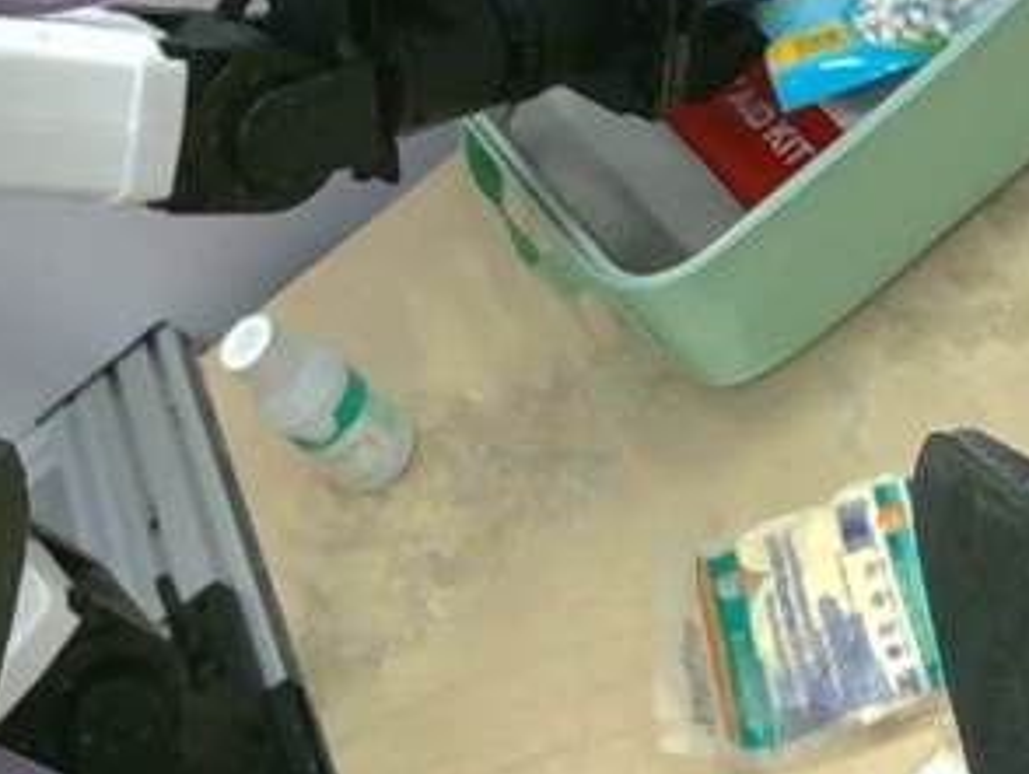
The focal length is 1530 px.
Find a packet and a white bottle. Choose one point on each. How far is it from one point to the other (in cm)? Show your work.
Packet: pixel (799, 642), depth ≈ 54.4 cm
White bottle: pixel (348, 425), depth ≈ 68.5 cm
Difference across the image ≈ 18.6 cm
Depth difference = 68.5 - 54.4 = 14.1 cm
Distance = sqrt(difference across the image^2 + depth difference^2) = sqrt(18.6^2 + 14.1^2) = 23.3 cm
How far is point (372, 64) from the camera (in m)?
0.526
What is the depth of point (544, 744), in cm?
59.1
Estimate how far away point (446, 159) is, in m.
0.816
